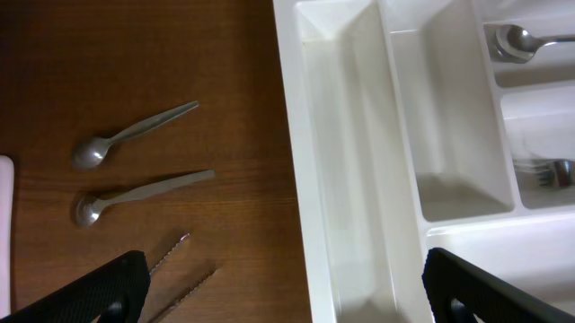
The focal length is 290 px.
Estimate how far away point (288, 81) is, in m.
0.241
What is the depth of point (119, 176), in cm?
27.5
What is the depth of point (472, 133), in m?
0.257
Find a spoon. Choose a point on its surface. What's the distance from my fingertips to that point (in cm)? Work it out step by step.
Where the fingertips would meet: pixel (285, 265), depth ≈ 9.5 cm
Spoon: pixel (91, 152), depth ≈ 26.8 cm
Ahead = object depth − fingertip depth = 26.8 − 9.5 = 17.3 cm
Right of the fingertips ≈ -18.2 cm
Down from the fingertips ≈ -4.3 cm
Total distance = √(ahead² + right² + down²) = √(17.3² + (-18.2)² + (-4.3)²) = 25.5 cm
